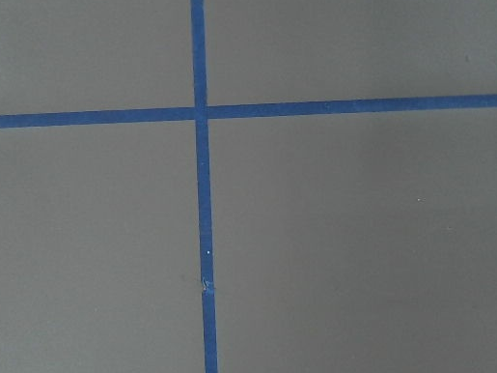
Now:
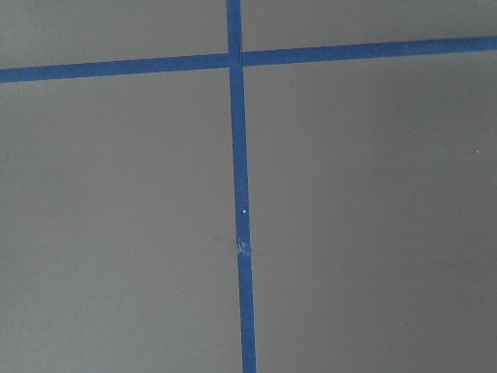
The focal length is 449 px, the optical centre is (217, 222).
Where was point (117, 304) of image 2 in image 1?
[87, 340]
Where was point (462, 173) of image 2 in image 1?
[406, 219]
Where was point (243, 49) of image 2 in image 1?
[208, 104]
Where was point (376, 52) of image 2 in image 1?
[328, 109]
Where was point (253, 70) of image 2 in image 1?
[217, 122]
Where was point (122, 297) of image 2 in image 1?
[91, 333]
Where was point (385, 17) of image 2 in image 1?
[336, 78]
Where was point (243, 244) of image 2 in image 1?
[207, 283]
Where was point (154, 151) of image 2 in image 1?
[124, 195]
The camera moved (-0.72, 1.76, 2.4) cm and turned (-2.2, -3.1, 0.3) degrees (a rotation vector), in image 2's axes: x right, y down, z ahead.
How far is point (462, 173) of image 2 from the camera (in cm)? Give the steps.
Same point in image 1: (406, 219)
Lens distortion: small
With the camera's turn undone = (406, 219) rotated by (2.2, 3.1, -0.3) degrees = (435, 200)
Shift in x = 435 - 462 = -27 px
Pixels from centre = 435 - 217 = 218 px
Depth = (focal length × move right - pixels from centre × move ahead) / shift = (449 × (-0.72) - 218 × 2.4) / (-27) = (-323.28 - 523.2) / (-27) = -846.48 / (-27) = 31.4 cm
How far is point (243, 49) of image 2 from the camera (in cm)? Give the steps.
Same point in image 1: (208, 104)
Lens distortion: small
With the camera's turn undone = (208, 104) rotated by (2.2, 3.1, -0.3) degrees = (232, 85)
Shift in y = 85 - 49 = 36 px
Pixels from centre = 85 - 222 = -137 px
Depth = (focal length × move down - pixels from centre × move ahead) / shift = (449 × 1.76 - (-137) × 2.4) / 36 = (790.24 - (-328.8)) / 36 = 1119.04 / 36 = 31.1 cm
